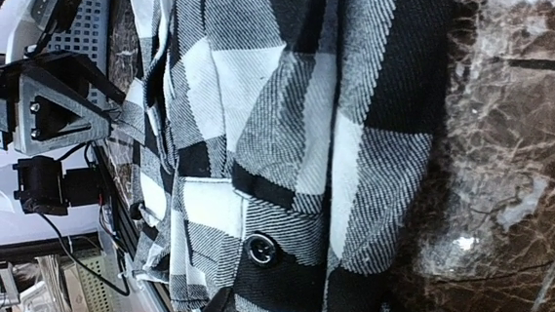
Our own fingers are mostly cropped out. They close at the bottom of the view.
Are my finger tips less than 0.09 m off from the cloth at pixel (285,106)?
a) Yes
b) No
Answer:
a
